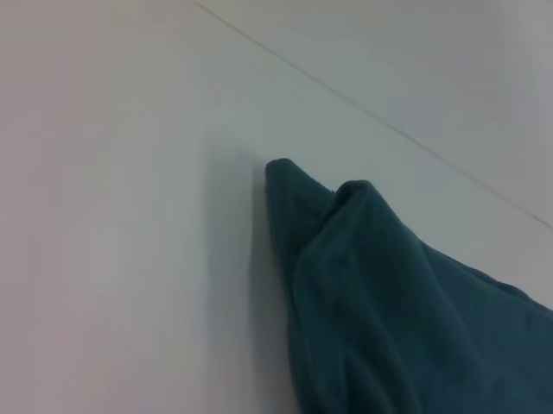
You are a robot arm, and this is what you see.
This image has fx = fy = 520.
The estimated depth of the blue shirt seen at 346,260 from the camera is 250 mm.
In this image, the depth of pixel 222,353 is roughly 203 mm.
The straight-line distance between the blue shirt seen at 346,260 and pixel 246,163 is 69 mm.
The camera depth at pixel 82,159 is 210 mm.
Depth-wise, of pixel 536,252 and pixel 246,163, the nearer is pixel 246,163.
Out of pixel 441,61 and pixel 147,145, closest to the camera is pixel 147,145.
Seen from the camera, pixel 303,22 lies at a depth of 375 mm.
